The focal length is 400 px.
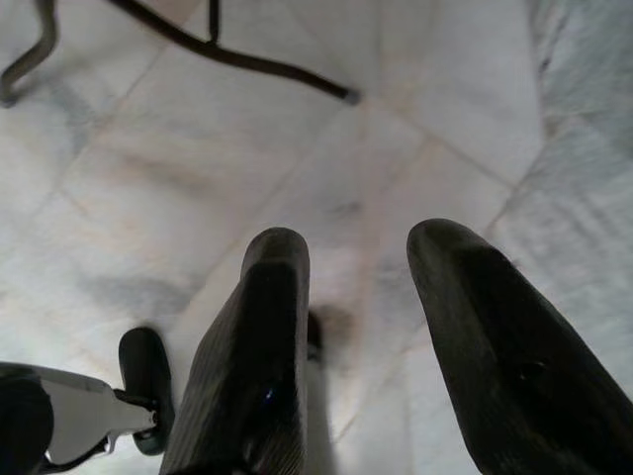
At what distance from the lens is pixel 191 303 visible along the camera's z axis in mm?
655

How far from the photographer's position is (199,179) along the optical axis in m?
0.671

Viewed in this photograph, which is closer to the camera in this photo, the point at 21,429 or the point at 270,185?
the point at 21,429

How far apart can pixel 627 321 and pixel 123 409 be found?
75.2cm

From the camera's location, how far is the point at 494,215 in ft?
2.142

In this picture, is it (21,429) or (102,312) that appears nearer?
(21,429)

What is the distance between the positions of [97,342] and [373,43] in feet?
2.248

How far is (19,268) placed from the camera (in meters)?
0.683

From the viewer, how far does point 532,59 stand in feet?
2.209

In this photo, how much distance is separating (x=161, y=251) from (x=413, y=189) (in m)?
0.429

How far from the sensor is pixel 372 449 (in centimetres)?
63.2

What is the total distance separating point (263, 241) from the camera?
9.2cm

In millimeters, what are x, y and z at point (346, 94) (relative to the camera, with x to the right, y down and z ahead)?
(48, -227, 642)

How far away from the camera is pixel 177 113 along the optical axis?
2.238 feet

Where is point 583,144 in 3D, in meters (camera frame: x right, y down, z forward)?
(0.438, -0.150, 0.654)

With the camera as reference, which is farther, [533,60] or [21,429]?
[533,60]

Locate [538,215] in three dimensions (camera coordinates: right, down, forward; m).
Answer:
(0.363, -0.034, 0.651)

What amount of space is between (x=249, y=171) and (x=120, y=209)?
0.754 feet

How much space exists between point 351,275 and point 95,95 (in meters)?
0.544

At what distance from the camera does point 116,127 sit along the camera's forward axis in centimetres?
68.8

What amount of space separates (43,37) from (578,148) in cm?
81.5
